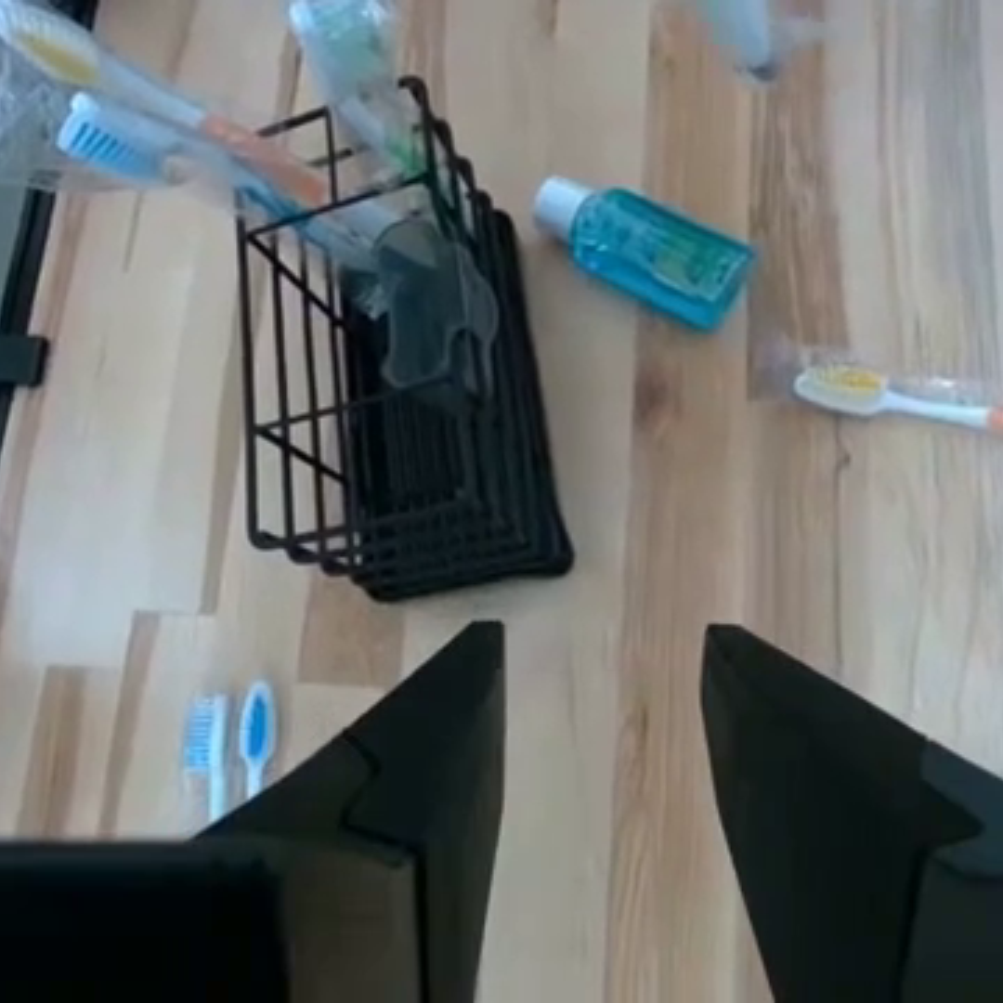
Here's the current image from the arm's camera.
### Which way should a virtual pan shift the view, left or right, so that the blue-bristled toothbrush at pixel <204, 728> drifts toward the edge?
right

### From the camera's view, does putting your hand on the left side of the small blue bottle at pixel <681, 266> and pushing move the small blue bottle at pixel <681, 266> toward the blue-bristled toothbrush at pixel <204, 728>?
no

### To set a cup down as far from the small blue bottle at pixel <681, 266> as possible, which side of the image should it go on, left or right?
left

